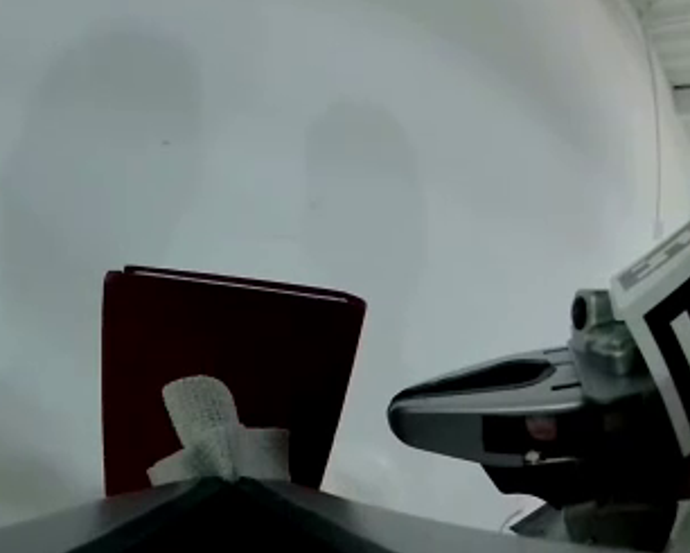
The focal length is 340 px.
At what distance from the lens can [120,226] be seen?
0.303m

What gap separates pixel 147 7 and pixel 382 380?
0.594 m

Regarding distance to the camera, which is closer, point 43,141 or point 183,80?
point 43,141

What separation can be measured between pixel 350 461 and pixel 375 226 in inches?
14.51

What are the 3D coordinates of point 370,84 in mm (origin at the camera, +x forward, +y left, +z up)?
(471, -49, 268)

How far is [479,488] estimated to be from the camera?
0.747m

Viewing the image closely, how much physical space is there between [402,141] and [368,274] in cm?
20.2

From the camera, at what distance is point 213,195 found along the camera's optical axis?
0.360 m

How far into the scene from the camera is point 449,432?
165 millimetres

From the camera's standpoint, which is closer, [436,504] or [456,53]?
[456,53]

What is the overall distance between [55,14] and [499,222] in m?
0.738

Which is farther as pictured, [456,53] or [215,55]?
[456,53]

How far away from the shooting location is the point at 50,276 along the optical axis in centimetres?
26.1

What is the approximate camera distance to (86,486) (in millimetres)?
291

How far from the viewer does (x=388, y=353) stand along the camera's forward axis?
538mm

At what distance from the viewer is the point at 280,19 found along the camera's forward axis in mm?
386

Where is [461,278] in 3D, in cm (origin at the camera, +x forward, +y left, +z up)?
(61.2, -19.9, -0.3)
